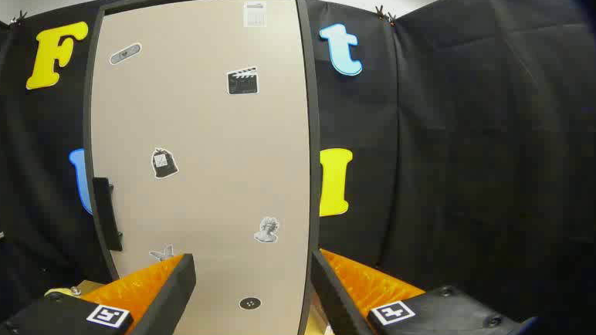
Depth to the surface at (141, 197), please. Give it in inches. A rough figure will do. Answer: It's about 13in away.
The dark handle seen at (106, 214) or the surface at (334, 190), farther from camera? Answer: Farther: the surface at (334, 190)
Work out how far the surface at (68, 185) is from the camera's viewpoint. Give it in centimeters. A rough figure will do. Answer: It's roughly 61cm from the lens.
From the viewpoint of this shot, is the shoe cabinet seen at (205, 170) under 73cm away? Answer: yes
